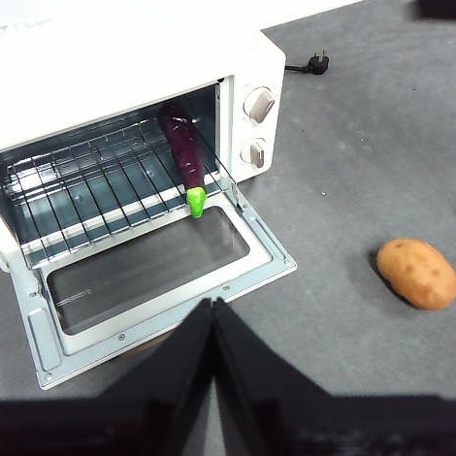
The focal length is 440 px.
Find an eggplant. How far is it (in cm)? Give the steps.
Location: (182, 148)
Edges: (176, 163), (200, 154)
Size in pixels = sqrt((200 - 176)^2 + (163 - 154)^2) = 26 px
Physical size ≈ 3.0 cm
Depth = focal length * physical size / size in pixels = 440 * 3.0 / 26 = 50.8 cm
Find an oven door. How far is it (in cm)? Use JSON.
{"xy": [157, 272], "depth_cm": 54.6}
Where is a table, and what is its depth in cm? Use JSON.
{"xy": [350, 184], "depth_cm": 62.7}
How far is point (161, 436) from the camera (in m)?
0.065
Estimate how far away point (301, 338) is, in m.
0.491
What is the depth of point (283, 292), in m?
0.526
